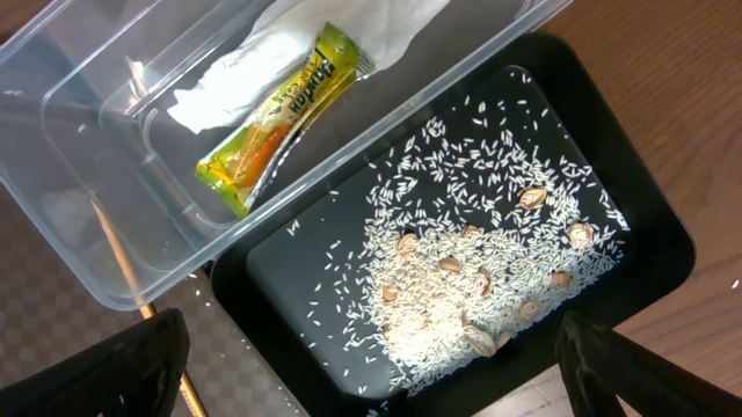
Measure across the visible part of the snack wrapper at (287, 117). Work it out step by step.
Real size ~ 13.4 cm
Edges: (218, 193), (355, 45)
Apparent size = sqrt((355 - 218)**2 + (193 - 45)**2) = 202 px
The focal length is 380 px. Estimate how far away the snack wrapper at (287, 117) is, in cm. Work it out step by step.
Distance = focal length * real size / apparent size = 380 * 13.4 / 202 = 25.2 cm
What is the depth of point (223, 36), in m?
0.26
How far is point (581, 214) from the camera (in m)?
0.27
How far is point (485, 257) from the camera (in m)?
0.28
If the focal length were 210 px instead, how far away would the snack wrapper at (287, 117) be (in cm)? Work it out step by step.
Distance = focal length * real size / apparent size = 210 * 13.4 / 202 = 13.9 cm
